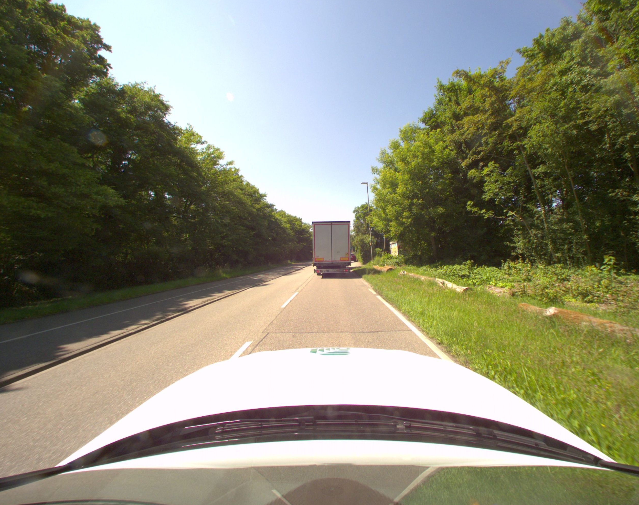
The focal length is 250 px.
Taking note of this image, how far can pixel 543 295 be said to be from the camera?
607 cm

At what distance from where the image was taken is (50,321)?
24.7ft

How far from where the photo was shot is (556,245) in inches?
459

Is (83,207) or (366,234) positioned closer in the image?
(83,207)

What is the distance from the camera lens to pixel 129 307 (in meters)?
9.41

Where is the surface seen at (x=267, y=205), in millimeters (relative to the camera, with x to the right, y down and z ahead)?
(-8708, -7900, 42632)

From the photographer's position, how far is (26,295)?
40.3 ft

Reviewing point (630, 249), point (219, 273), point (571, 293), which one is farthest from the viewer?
point (219, 273)

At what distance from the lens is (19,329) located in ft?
22.3

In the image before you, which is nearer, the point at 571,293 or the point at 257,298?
the point at 571,293

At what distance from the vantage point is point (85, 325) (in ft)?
22.6

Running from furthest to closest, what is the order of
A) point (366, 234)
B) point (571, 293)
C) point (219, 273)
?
point (366, 234) > point (219, 273) > point (571, 293)

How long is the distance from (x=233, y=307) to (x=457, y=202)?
15188 millimetres

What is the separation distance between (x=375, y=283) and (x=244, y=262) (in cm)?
2453

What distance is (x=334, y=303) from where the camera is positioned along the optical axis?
7679 mm

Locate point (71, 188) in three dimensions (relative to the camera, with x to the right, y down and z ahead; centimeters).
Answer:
(-1056, -268, 1095)

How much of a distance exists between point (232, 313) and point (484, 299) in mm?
7064

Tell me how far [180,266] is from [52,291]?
8523mm

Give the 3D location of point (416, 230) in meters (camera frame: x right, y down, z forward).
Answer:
(6.62, -1.51, 16.77)

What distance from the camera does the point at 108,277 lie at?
16.9 meters

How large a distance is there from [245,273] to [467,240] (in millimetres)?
20399

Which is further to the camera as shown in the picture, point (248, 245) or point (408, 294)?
point (248, 245)

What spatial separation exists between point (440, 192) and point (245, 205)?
23.6 m
